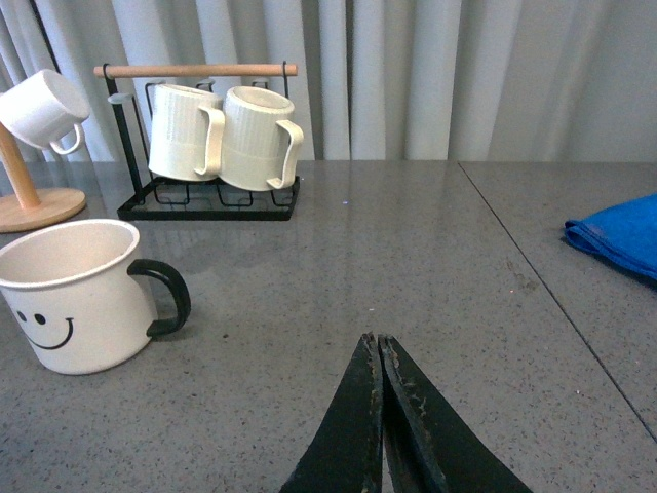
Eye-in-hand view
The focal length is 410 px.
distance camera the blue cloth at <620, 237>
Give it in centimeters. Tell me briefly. 42.0 cm or so.
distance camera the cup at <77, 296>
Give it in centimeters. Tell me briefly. 26.2 cm or so.
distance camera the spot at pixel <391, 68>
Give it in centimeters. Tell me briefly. 67.7 cm or so.
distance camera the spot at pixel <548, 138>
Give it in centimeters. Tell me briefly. 73.9 cm or so.
